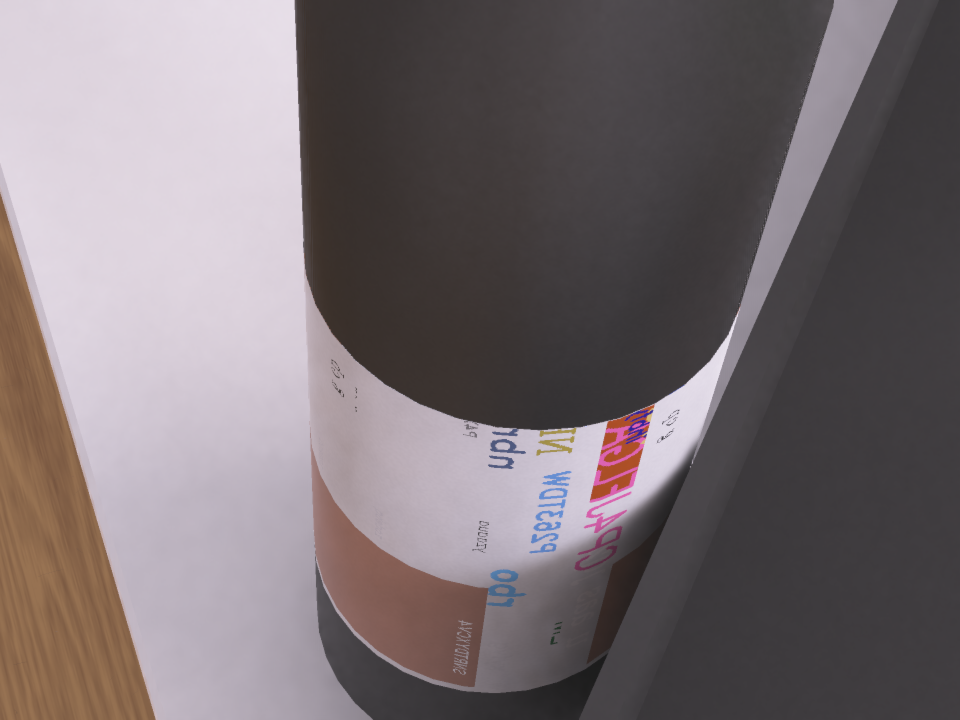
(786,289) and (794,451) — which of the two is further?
(794,451)

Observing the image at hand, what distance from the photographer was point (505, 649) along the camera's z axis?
14.92 inches

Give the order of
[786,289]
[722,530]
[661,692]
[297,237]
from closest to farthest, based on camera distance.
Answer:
1. [786,289]
2. [661,692]
3. [722,530]
4. [297,237]

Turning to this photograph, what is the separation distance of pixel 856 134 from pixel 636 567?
120 mm

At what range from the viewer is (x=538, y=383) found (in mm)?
293

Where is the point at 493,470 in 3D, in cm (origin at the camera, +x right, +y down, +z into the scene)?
(0.3, 2.1, 31.7)

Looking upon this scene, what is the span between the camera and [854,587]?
0.46m

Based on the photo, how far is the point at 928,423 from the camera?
498 mm

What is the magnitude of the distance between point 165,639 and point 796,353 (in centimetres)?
20.8

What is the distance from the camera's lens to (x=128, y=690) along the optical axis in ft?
4.62

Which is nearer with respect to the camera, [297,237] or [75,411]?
[75,411]

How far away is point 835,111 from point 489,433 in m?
0.31

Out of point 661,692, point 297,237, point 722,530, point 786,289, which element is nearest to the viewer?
point 786,289

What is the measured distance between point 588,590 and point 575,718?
77mm

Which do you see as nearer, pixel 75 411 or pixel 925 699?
pixel 925 699

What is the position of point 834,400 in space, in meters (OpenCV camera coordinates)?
(0.107, 0.012, 0.500)

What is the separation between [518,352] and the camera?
11.24 inches

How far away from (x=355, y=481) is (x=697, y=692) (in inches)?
5.59

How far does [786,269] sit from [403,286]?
0.413 feet

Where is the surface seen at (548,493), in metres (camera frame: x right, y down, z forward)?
(0.013, 0.026, 0.324)

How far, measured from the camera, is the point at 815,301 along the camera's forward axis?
522 millimetres

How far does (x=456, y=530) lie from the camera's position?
1.108 feet

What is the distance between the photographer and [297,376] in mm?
497
